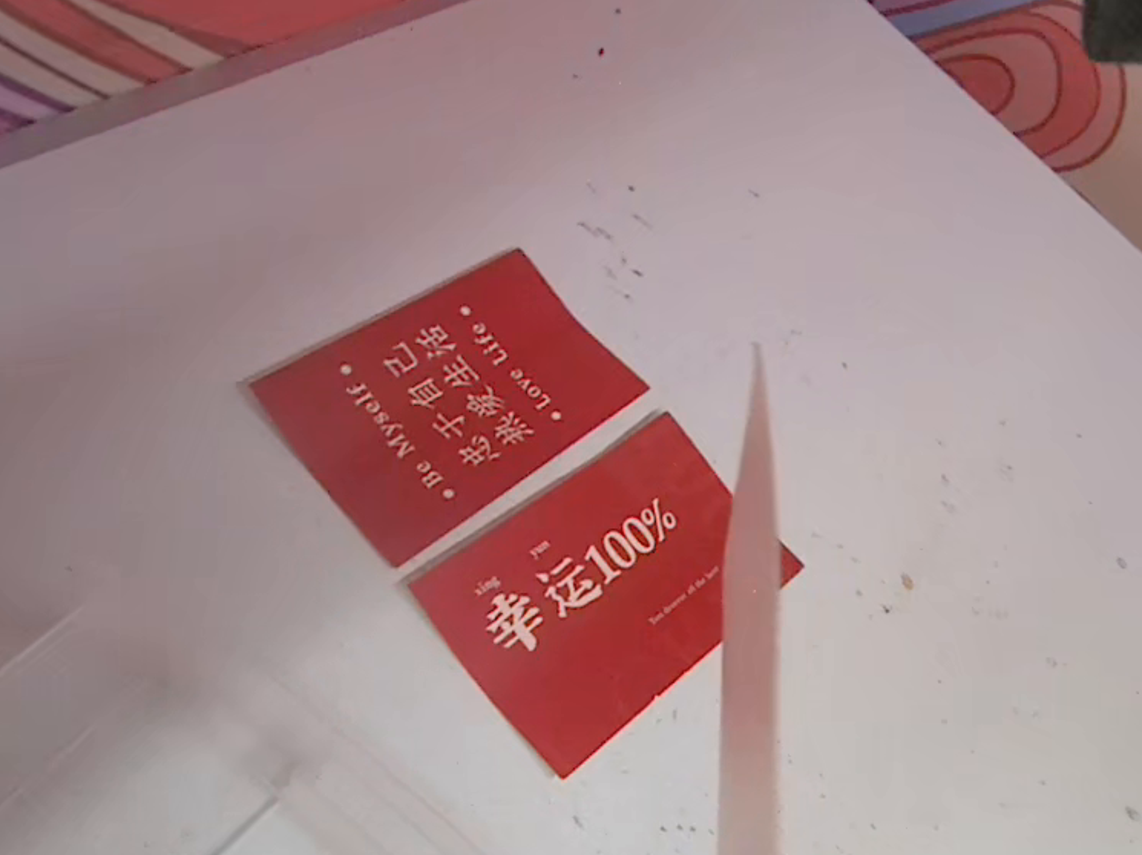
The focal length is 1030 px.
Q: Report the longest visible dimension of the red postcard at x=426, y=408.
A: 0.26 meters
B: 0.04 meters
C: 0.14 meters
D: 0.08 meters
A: C: 0.14 meters
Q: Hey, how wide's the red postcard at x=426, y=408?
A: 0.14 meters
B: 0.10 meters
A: B: 0.10 meters
